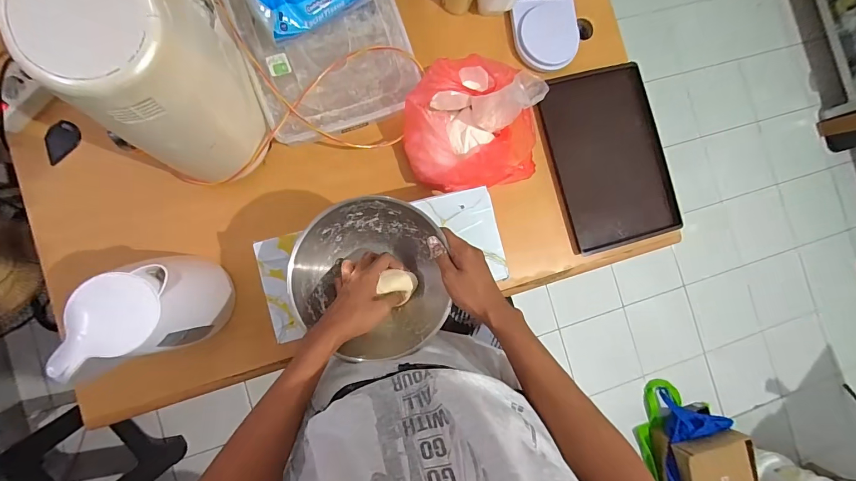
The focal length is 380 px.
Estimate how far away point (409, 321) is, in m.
0.509
